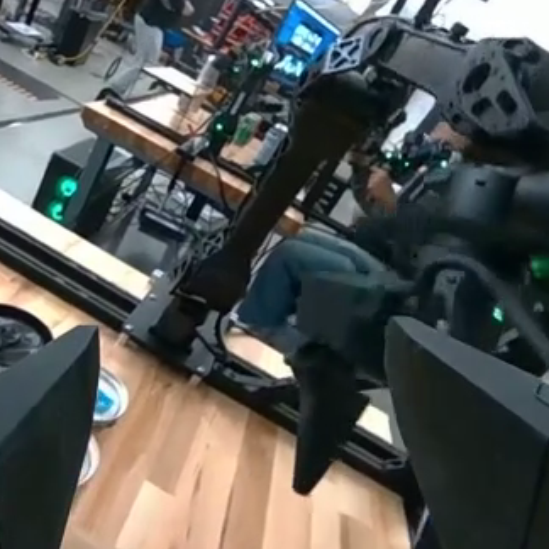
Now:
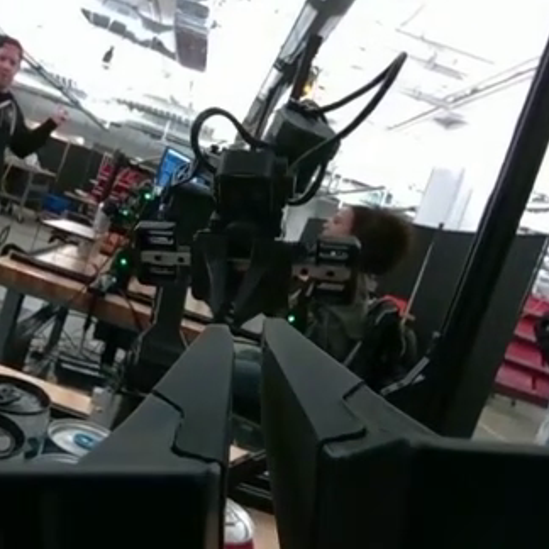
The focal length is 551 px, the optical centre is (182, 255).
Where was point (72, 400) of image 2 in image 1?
[128, 280]
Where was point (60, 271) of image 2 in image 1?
[153, 126]
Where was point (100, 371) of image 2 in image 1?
[182, 226]
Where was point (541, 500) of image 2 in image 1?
on the gripper
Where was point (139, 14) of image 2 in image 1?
out of view
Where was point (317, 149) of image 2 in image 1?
moved
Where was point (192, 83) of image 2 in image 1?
out of view
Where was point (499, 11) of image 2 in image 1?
out of view
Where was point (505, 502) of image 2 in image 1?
on the gripper
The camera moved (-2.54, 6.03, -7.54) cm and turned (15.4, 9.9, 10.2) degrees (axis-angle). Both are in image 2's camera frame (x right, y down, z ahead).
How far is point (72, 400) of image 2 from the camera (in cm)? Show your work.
In image 1: (128, 280)
Lens distortion: small
Corrected for the turn = (128, 280) rotated by (-15.4, -9.9, -10.2) degrees = (43, 456)
Parallax in y = 456 − 400 = 56 px
Pixels from centre = 456 − 255 = 201 px
Depth = (focal length × move down − pixels from centre × move ahead) / parallax = (551 × 6.03 − 201 × (-7.54)) / 56 = (3322.53 − (-1515.54)) / 56 = 4838.07 / 56 = 86.4 cm
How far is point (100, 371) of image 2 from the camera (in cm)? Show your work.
In image 1: (182, 226)
Lens distortion: small
Corrected for the turn = (182, 226) rotated by (-15.4, -9.9, -10.2) degrees = (93, 386)
Parallax in y = 386 − 371 = 15 px
Pixels from centre = 386 − 255 = 131 px
Depth = (focal length × move down − pixels from centre × move ahead) / parallax = (551 × 6.03 − 131 × (-7.54)) / 15 = (3322.53 − (-987.74)) / 15 = 4310.27 / 15 = 287.4 cm
